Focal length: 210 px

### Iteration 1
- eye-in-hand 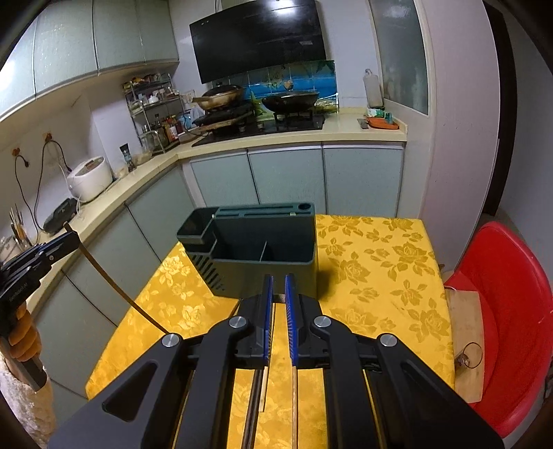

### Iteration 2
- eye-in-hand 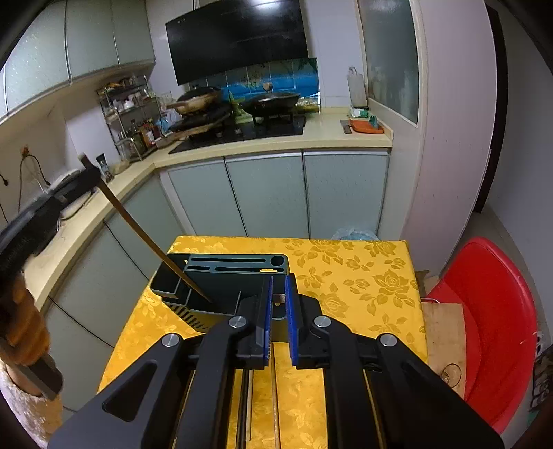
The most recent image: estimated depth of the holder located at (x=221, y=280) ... 29.8 centimeters
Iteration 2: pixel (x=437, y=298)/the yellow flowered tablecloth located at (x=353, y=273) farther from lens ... pixel (x=437, y=298)
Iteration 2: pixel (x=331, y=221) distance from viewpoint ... 107.5 centimeters
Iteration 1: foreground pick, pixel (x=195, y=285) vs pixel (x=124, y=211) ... pixel (x=195, y=285)
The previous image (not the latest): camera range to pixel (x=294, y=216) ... 28.9 centimeters
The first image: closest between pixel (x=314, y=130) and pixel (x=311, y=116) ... pixel (x=314, y=130)
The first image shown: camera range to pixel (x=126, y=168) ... 101.8 centimeters
